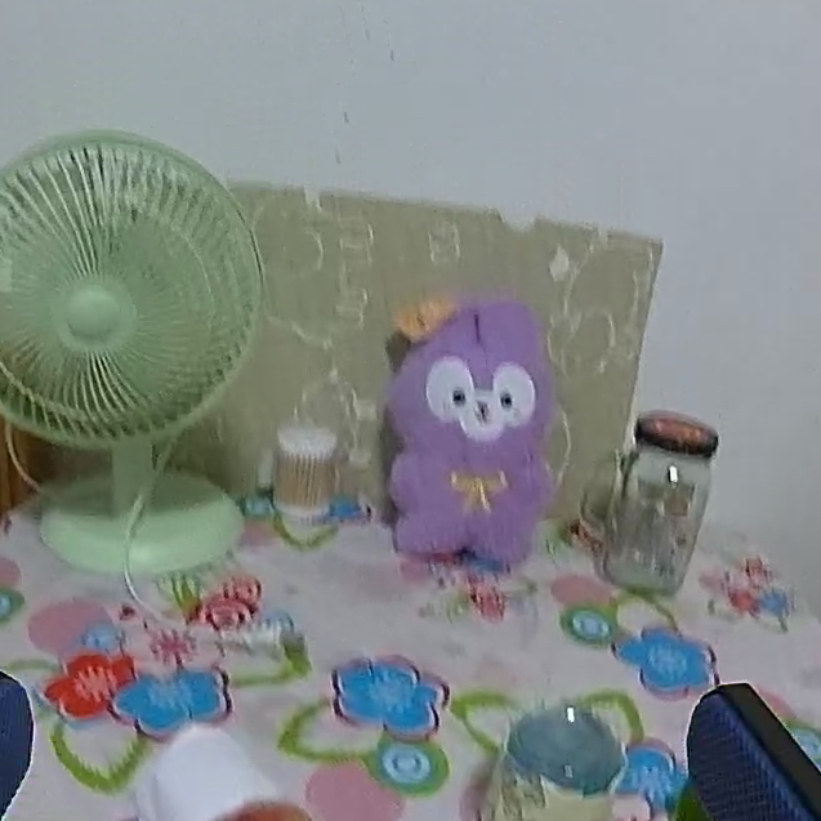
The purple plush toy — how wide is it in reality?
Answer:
approximately 12.7 centimetres
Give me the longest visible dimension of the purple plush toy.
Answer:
approximately 21.7 centimetres
